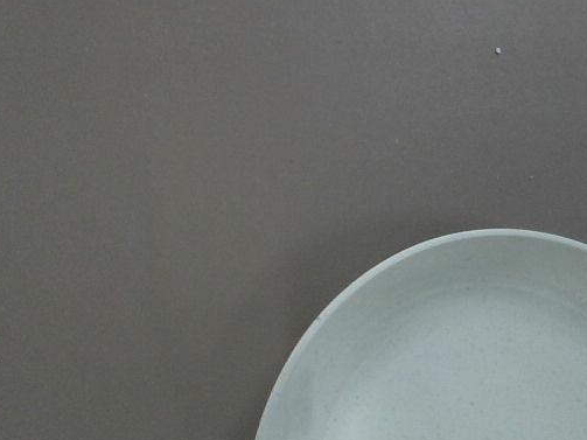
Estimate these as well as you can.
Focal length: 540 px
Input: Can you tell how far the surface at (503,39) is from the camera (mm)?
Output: The depth is 261 mm.
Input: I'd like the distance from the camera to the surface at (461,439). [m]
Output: The surface at (461,439) sits about 0.204 m away.
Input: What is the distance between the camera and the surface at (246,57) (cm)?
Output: Approximately 24.1 cm.
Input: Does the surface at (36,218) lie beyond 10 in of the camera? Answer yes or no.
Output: No
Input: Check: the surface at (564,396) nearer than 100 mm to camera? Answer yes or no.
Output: No
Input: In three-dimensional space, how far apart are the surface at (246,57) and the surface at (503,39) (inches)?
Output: It's about 4.9 in.
